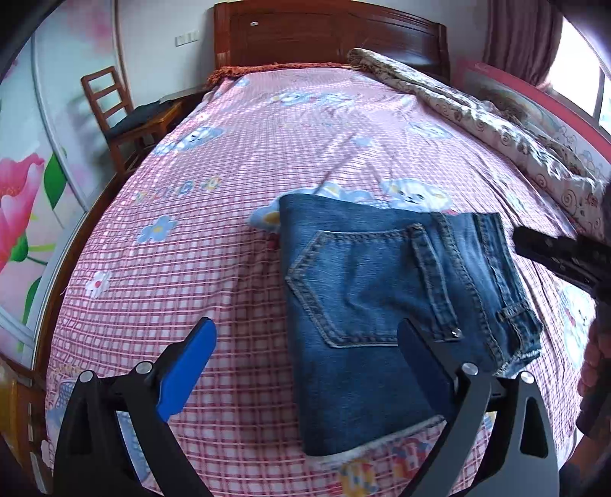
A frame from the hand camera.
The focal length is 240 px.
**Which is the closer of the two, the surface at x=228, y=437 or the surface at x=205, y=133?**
the surface at x=228, y=437

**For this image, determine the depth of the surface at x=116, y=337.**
17.6 cm

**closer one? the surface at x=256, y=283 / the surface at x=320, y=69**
the surface at x=256, y=283

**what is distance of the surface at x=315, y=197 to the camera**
23.0 cm

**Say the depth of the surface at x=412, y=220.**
21.8 cm

